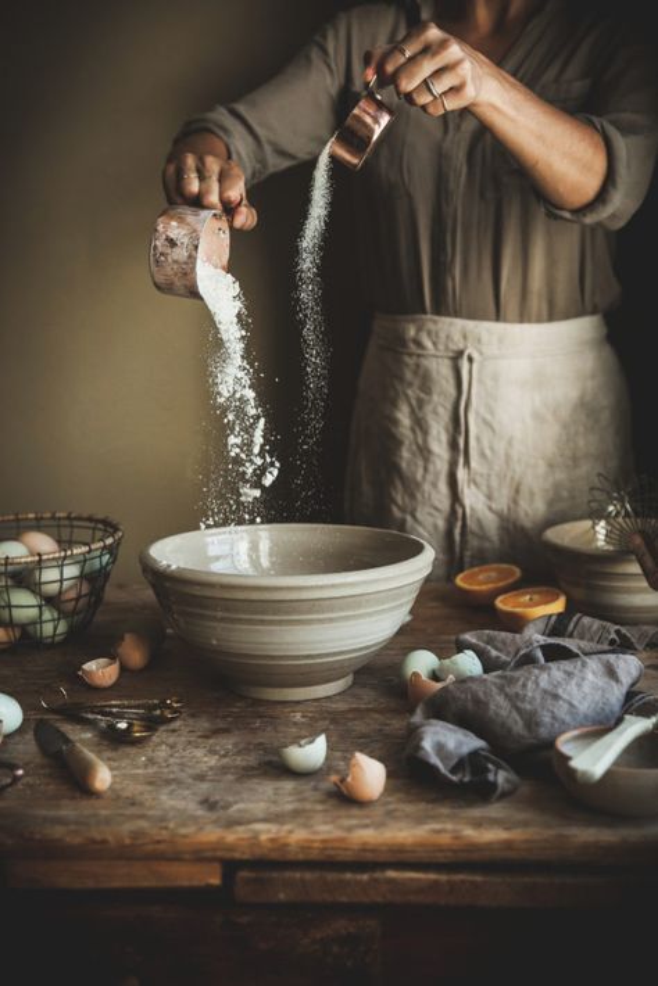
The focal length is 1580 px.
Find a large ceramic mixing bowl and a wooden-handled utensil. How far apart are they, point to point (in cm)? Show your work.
Large ceramic mixing bowl: at (288, 599), depth ≈ 151.7 cm
Wooden-handled utensil: at (74, 757), depth ≈ 144.2 cm
Difference in the image plane ≈ 23.8 cm
Depth difference = 151.7 − 144.2 = 7.5 cm
Distance = √(difference in the image plane² + depth difference²) = √(23.8² + 7.5²) = 25.0 cm
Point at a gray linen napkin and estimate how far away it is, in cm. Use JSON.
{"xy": [525, 696], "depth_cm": 146.9}
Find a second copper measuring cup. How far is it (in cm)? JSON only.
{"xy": [186, 247], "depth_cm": 177.1}
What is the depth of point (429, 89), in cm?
177.7
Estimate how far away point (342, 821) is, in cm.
136.5
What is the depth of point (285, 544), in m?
1.816
